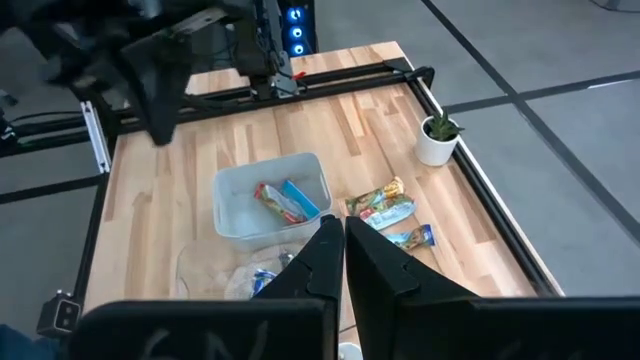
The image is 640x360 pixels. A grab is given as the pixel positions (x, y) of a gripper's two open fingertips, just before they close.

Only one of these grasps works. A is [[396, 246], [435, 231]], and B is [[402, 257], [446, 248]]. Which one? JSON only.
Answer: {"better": "A", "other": "misses"}

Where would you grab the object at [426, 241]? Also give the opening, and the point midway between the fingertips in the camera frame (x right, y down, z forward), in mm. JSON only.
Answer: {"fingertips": [[410, 227], [421, 253]], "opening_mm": 50, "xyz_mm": [172, 109, 572]}

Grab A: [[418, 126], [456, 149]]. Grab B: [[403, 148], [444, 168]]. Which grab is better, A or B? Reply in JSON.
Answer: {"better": "A", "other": "misses"}

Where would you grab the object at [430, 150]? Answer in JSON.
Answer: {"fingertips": [[415, 129], [461, 142]]}

